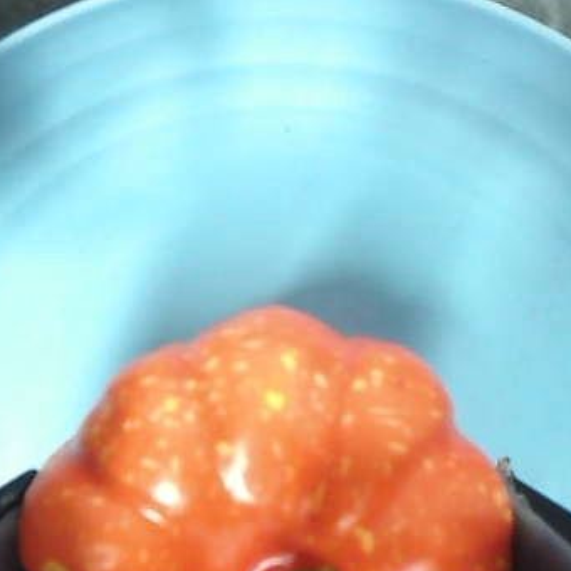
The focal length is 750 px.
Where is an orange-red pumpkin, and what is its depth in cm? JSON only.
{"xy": [271, 432], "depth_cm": 10.6}
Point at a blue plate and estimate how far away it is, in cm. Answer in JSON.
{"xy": [304, 146], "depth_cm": 16.2}
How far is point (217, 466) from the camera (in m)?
0.10
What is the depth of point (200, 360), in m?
0.11
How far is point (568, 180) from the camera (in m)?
0.15
